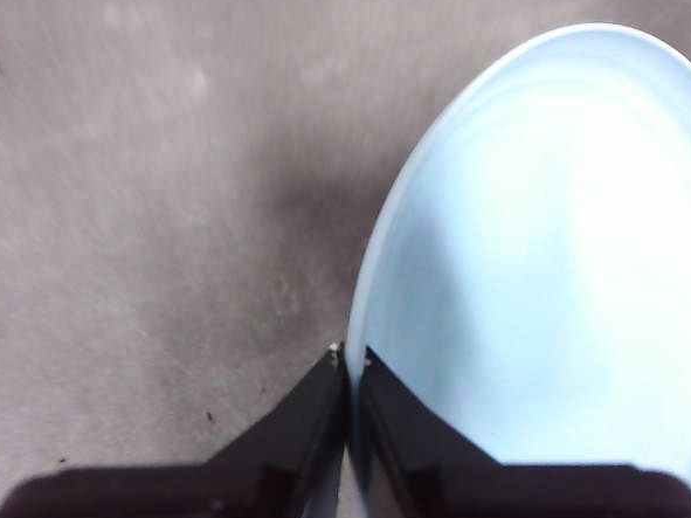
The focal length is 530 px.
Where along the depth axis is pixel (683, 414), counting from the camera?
about 0.207 m
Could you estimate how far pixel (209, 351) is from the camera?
about 0.275 m
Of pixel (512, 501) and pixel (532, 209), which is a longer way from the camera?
pixel (532, 209)
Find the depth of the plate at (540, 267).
about 0.176 m
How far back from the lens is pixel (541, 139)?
about 0.169 m
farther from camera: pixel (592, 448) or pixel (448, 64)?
pixel (448, 64)
